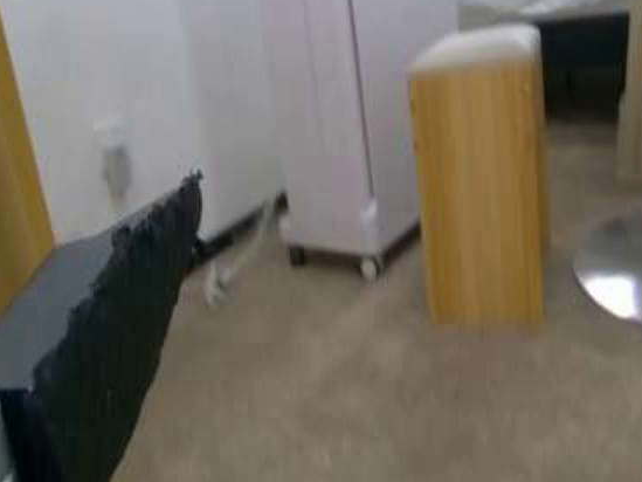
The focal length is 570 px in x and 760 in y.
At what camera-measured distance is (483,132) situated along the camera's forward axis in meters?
1.04

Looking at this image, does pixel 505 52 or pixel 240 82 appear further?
pixel 240 82

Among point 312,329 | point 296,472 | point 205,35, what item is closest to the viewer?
point 296,472

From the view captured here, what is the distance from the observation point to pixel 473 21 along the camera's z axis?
2.43 m

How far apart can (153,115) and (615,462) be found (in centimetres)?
130.7

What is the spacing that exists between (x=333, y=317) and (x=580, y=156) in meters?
1.10

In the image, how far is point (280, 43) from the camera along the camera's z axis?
1.42 meters

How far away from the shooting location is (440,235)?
1.14m

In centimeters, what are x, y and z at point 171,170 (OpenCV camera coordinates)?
(-41.6, -15.2, 166.2)

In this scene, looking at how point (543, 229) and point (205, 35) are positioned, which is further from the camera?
point (205, 35)

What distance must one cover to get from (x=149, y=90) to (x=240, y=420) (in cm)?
81.7

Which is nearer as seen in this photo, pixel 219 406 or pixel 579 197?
pixel 219 406

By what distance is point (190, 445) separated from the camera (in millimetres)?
1057

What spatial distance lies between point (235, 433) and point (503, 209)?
58.6 cm

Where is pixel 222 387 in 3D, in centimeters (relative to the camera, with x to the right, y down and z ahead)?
(-19.4, 22.1, 119.5)

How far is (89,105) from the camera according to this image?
1.47 meters

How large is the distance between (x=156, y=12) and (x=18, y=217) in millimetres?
1039

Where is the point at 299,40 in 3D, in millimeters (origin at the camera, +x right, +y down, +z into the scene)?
(-48, -363, 1368)

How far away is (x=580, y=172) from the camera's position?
176.0cm

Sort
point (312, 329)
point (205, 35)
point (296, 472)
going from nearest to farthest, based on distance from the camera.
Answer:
1. point (296, 472)
2. point (312, 329)
3. point (205, 35)

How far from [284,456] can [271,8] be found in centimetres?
81.9

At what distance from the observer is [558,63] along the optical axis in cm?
231.3

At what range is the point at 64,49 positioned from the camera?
1.42m
